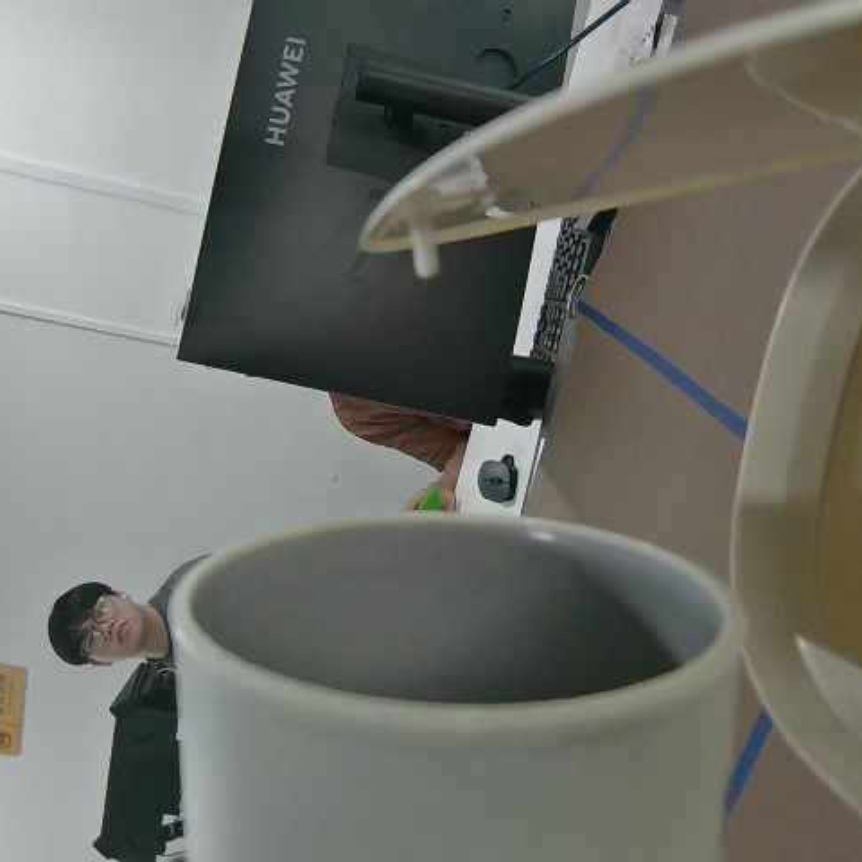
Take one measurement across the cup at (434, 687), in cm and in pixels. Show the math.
Real size: about 7.2 cm
Opposite edges: (180, 687), (735, 687)
Size in the image = 735 - 180 = 555 px
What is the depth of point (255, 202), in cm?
78.3
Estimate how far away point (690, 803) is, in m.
0.101
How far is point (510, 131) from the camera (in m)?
0.231
